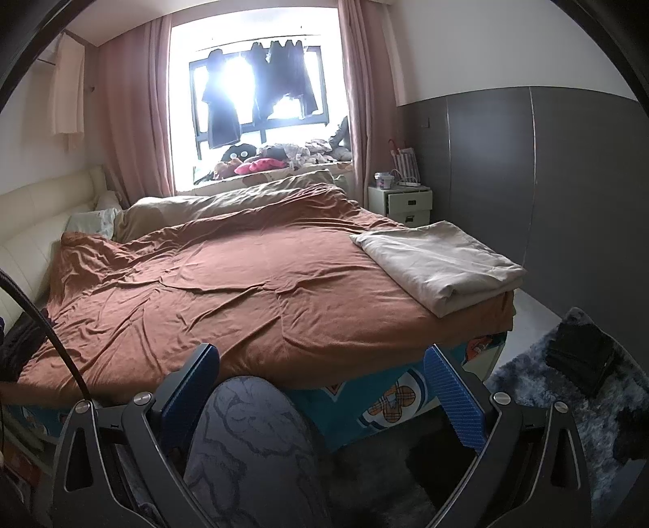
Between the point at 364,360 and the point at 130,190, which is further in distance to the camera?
the point at 130,190

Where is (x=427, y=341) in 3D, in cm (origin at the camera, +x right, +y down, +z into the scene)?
(17.0, 11.1, 36.2)

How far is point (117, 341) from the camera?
352 mm

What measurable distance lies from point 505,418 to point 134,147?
226.6cm

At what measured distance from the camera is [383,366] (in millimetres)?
354

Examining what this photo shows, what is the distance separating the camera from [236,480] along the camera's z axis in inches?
5.95

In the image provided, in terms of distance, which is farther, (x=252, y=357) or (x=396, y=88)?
(x=396, y=88)

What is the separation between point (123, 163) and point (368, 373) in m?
2.15

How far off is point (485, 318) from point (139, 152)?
2.24m

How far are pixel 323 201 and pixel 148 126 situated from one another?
160.4 centimetres

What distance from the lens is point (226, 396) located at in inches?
9.58

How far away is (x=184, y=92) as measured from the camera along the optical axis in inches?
63.15

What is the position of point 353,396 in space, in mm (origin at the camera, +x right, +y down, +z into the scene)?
(58, 207, 379)

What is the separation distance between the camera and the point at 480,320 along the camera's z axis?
0.39 meters

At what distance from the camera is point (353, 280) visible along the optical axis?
48.9cm

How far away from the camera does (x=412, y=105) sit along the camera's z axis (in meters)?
1.68

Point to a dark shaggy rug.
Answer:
(568, 390)

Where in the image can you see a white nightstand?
(402, 203)

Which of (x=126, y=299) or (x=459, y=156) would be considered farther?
(x=459, y=156)
